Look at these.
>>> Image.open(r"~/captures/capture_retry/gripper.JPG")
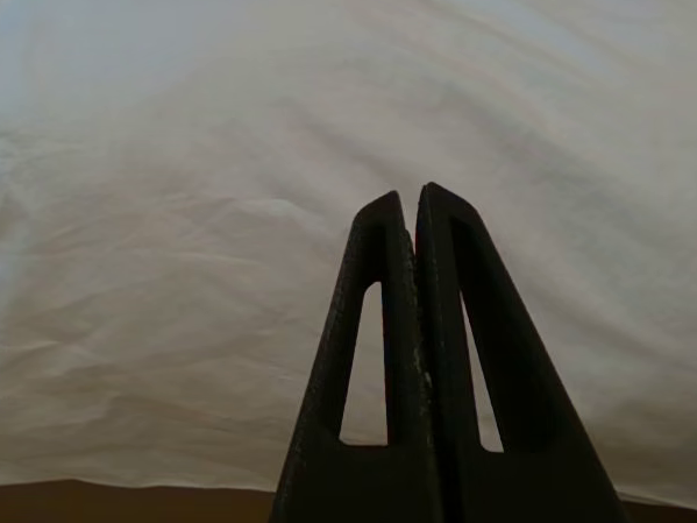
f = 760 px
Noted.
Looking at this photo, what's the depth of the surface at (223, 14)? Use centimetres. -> approximately 41 cm
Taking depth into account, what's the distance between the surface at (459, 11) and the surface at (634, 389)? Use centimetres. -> approximately 22 cm
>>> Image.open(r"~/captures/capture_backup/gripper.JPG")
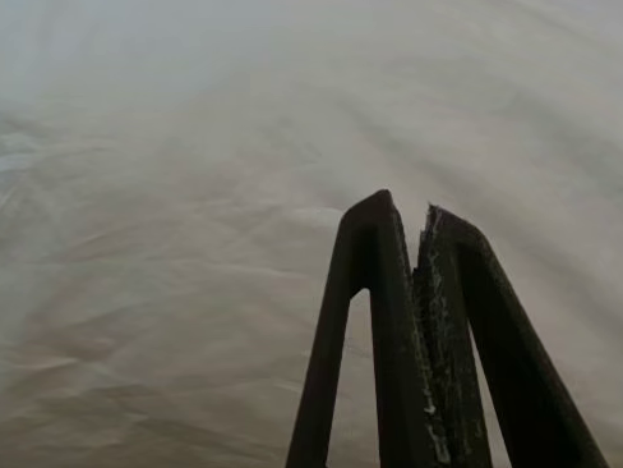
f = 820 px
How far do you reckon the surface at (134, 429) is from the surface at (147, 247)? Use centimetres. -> approximately 10 cm
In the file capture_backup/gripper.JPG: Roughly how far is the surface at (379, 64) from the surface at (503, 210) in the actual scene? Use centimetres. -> approximately 9 cm
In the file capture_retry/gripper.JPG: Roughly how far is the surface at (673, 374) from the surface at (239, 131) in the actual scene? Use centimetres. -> approximately 25 cm
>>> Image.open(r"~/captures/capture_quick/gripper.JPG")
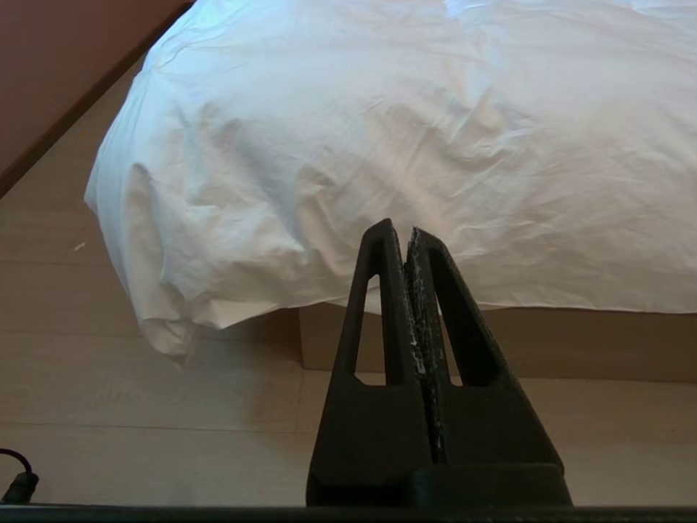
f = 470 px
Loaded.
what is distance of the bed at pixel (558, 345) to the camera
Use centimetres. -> approximately 84 cm
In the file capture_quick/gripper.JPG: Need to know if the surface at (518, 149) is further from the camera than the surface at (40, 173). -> no
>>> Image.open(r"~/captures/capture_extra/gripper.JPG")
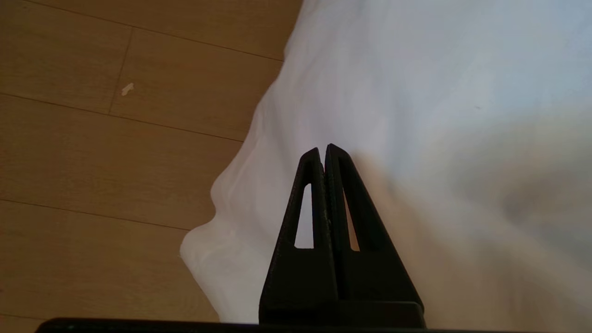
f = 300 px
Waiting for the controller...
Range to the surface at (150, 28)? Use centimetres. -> approximately 61 cm
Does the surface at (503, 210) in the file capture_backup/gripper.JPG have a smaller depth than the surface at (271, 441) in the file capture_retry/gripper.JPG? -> yes
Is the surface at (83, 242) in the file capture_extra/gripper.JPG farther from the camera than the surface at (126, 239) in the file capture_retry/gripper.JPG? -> yes
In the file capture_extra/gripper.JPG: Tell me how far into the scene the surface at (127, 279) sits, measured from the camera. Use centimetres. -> approximately 55 cm
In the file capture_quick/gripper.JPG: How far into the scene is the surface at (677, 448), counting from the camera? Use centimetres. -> approximately 81 cm
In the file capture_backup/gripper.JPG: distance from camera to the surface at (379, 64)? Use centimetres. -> approximately 39 cm
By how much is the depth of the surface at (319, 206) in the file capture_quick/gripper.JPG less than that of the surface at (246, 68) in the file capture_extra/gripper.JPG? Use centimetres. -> 13 cm
